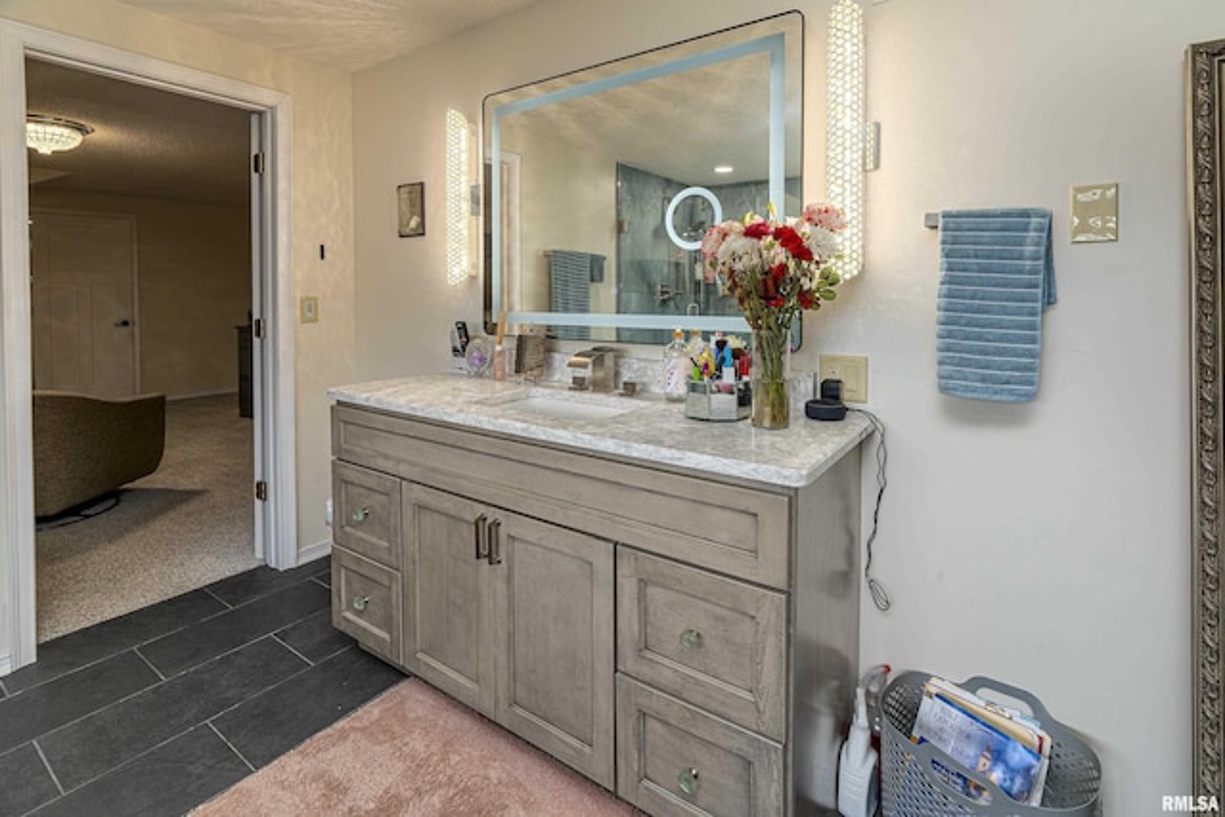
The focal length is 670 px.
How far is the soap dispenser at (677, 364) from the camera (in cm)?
198.8
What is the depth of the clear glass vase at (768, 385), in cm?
159.8
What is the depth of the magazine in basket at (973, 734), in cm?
140.4
